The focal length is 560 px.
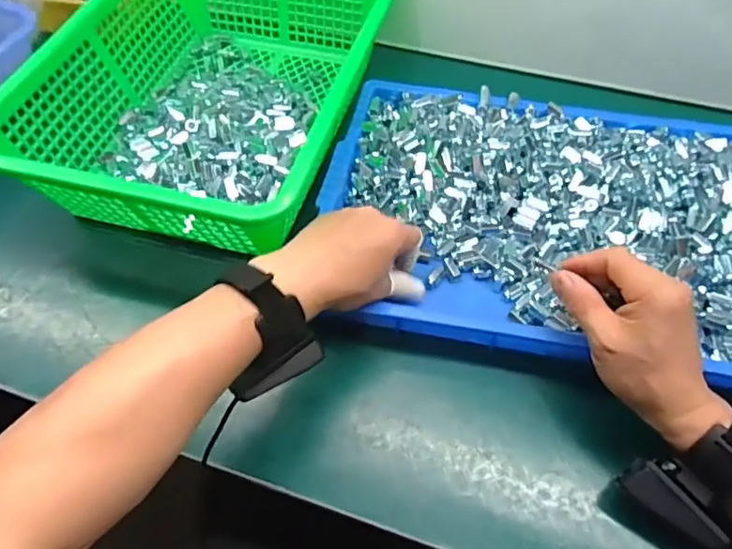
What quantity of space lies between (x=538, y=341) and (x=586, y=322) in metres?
0.058

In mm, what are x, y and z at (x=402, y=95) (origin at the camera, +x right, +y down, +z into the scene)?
(40, -194, 608)

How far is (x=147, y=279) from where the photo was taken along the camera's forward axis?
550 mm

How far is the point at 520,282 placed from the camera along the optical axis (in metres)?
0.505

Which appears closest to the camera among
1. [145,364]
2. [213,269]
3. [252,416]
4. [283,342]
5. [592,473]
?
[145,364]

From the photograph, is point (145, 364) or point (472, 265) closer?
point (145, 364)

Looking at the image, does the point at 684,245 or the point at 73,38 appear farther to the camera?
the point at 73,38

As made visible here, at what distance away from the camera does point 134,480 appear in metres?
0.307

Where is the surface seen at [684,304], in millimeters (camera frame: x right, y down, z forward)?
(211, 20, 362)

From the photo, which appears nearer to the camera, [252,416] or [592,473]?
[592,473]

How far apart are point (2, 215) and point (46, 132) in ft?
0.456

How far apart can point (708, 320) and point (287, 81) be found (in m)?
0.521

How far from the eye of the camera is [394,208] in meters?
0.554

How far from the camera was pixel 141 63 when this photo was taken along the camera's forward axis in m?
0.662

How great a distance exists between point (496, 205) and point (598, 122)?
143mm

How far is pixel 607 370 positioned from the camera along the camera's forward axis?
1.273 ft

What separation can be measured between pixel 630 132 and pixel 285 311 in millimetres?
412

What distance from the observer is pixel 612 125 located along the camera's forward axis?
1.891ft

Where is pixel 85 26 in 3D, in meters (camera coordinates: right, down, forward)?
(-0.284, -0.252, 0.586)

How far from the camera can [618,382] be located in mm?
384

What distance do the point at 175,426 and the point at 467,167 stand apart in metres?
0.366

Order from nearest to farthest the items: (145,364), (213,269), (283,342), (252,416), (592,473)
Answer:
(145,364), (283,342), (592,473), (252,416), (213,269)

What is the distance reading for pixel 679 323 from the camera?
14.31 inches
